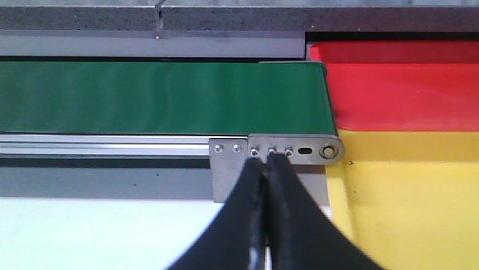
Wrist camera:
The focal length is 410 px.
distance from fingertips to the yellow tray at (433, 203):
29.4 cm
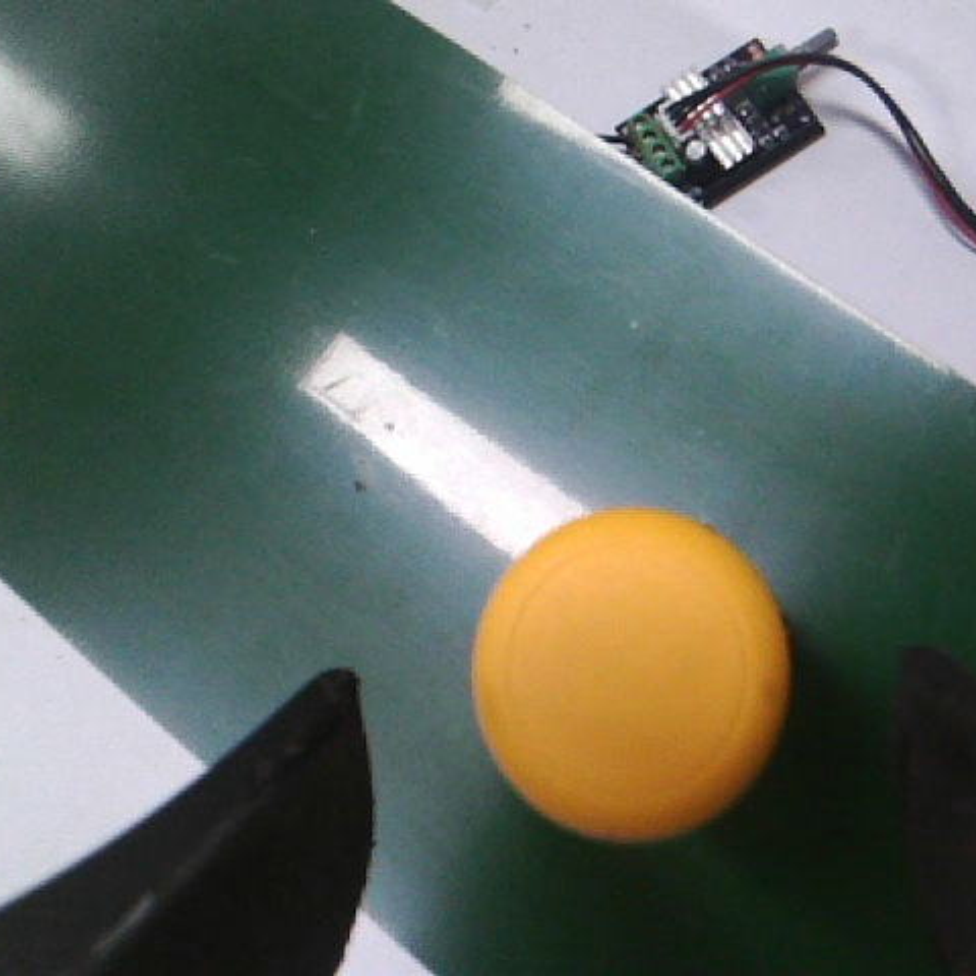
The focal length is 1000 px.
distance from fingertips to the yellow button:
1.2 cm
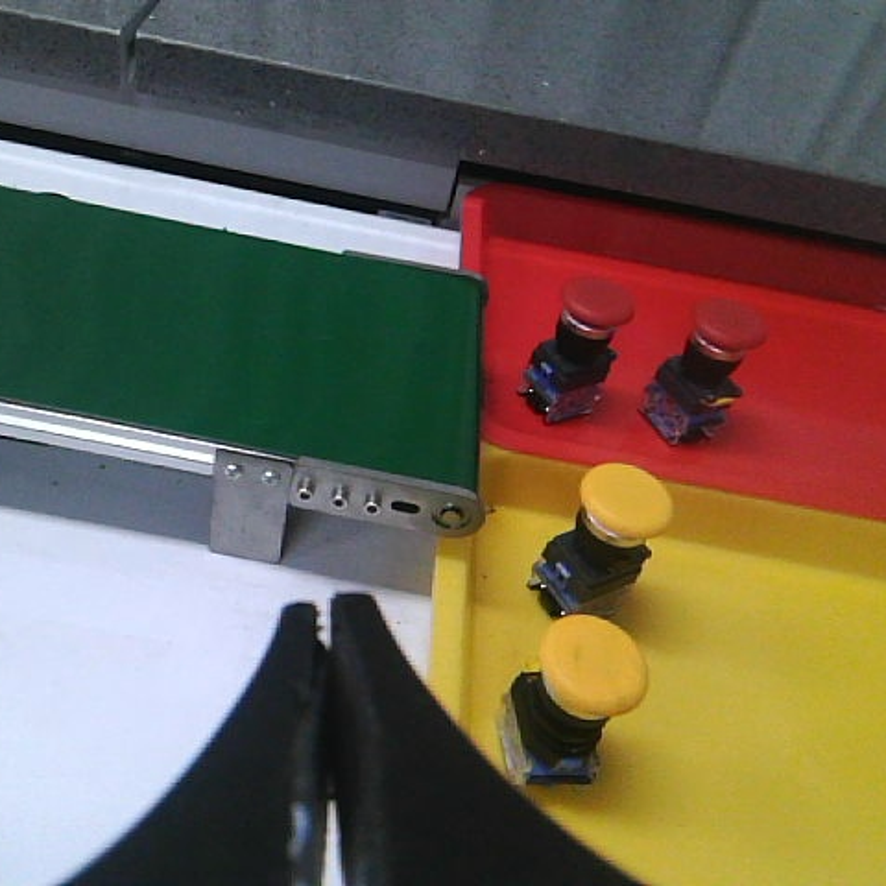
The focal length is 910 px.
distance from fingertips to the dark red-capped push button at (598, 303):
38.3 cm
